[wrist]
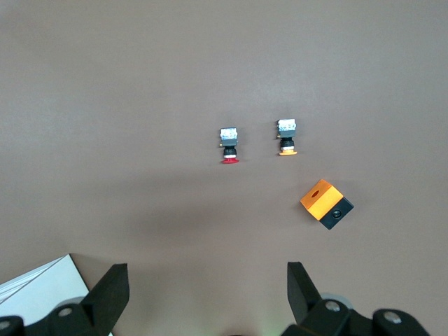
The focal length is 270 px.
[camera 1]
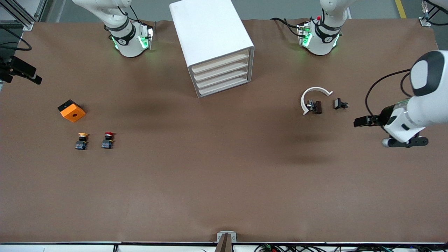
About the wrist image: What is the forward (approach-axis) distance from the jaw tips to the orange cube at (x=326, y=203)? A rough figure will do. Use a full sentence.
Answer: Depth-wise, along the approach, the orange cube at (x=326, y=203) lies in front of the fingers by 38 centimetres.
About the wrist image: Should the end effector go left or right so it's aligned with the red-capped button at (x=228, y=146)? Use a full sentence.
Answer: Horizontally, the red-capped button at (x=228, y=146) is offset from the gripper to the right.
